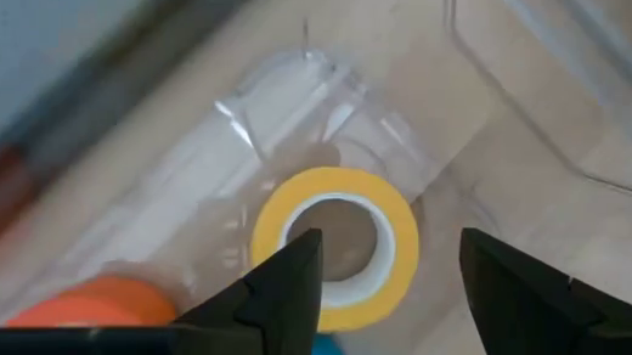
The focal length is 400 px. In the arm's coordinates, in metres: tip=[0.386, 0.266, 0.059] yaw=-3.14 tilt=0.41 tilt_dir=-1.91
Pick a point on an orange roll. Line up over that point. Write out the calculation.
Orange roll: at (89, 303)
Spot straight below the gripper: (357, 223)
Gap right in the image ≈ -0.098 m
Gap up in the image ≈ -0.025 m
Image right, in the arm's axes = (cos(yaw), sin(yaw)) = (cos(-3.14), sin(-3.14)) = (-1.000, -0.002)
Image up, in the arm's axes = (-sin(yaw), cos(yaw)) = (0.002, -1.000)
Move = gap right · image right + gap up · image up = -0.098 · (-1.000, -0.002) + (-0.025) · (0.002, -1.000) = (0.098, 0.025) m
Target = tip + move = (0.386, 0.266) + (0.098, 0.025) = (0.484, 0.291) m
Distance to move = √(0.098² + 0.025²) = 0.101 m
Lined up before the move (within 0.02 m)? 0.101 ≥ 0.02, so no
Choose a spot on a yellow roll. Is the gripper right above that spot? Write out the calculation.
Yellow roll: at (334, 242)
Spot straight below the gripper: (357, 223)
Gap right in the image ≈ -0.010 m
Gap up in the image ≈ -0.008 m
Image right, in the arm's axes = (cos(yaw), sin(yaw)) = (cos(-3.14), sin(-3.14)) = (-1.000, -0.002)
Image up, in the arm's axes = (-sin(yaw), cos(yaw)) = (0.002, -1.000)
Move = gap right · image right + gap up · image up = -0.010 · (-1.000, -0.002) + (-0.008) · (0.002, -1.000) = (0.010, 0.008) m
Target = tip + move = (0.386, 0.266) + (0.010, 0.008) = (0.396, 0.274) m
Distance to move = √(0.010² + 0.008²) = 0.013 m
Lined up (within 0.02 m)? 0.013 < 0.02, so yes
